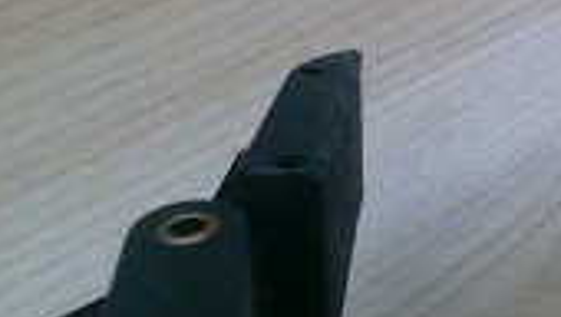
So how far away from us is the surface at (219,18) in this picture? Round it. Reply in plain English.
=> The surface at (219,18) lies at roughly 18 centimeters from the camera.
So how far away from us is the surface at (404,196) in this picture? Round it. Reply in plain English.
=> The surface at (404,196) lies at roughly 15 centimeters from the camera.
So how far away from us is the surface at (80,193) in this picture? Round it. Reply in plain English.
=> The surface at (80,193) lies at roughly 17 centimeters from the camera.
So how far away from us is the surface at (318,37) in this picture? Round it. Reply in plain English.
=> The surface at (318,37) lies at roughly 18 centimeters from the camera.
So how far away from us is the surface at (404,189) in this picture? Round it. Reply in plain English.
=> The surface at (404,189) lies at roughly 15 centimeters from the camera.
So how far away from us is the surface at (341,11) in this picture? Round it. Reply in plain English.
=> The surface at (341,11) lies at roughly 18 centimeters from the camera.
